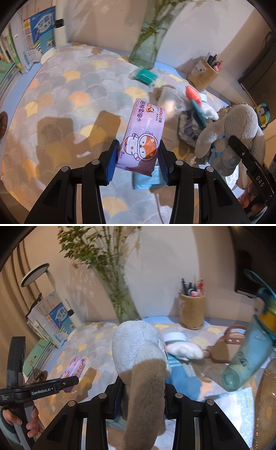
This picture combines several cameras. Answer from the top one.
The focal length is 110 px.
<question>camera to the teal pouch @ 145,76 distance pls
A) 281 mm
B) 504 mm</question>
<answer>A)</answer>
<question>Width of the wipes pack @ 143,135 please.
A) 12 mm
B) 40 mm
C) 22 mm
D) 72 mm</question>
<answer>B)</answer>
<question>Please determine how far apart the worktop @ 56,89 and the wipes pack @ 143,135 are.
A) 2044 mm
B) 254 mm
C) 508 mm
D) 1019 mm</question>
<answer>B)</answer>
